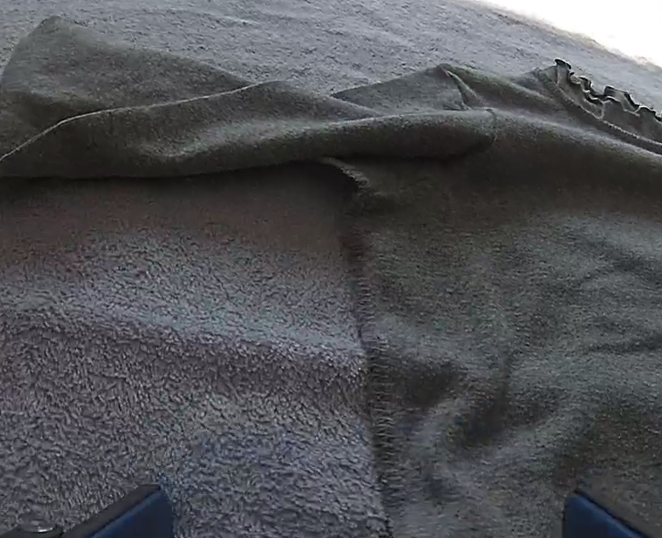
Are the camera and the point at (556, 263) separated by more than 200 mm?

Yes.

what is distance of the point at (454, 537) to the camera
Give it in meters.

The depth is 0.157 m.

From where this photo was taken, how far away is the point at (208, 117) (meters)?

Estimated at 0.254 m.

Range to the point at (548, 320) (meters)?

The depth is 0.224 m.

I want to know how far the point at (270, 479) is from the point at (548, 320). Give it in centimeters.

Approximately 12.1 cm.

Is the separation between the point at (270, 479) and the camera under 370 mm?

Yes.

